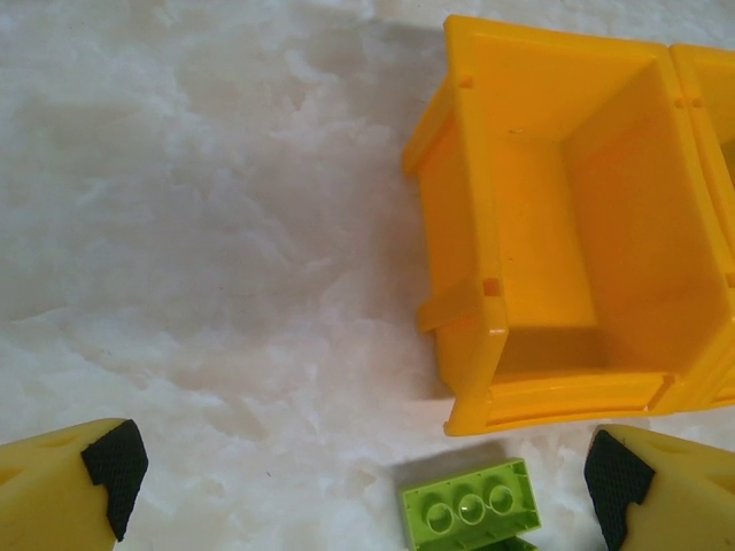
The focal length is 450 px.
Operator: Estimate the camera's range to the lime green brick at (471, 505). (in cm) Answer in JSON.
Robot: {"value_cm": 20.9}
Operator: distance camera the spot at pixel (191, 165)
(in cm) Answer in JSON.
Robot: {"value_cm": 23.6}
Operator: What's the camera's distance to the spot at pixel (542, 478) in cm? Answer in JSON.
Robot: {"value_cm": 23.1}
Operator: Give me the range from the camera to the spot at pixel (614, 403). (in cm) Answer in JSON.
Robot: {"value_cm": 21.2}
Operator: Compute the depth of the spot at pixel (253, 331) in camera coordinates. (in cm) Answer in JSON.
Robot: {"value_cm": 22.0}
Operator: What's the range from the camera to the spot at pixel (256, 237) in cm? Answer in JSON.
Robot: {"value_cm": 23.3}
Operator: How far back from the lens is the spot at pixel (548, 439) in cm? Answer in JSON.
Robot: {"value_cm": 23.8}
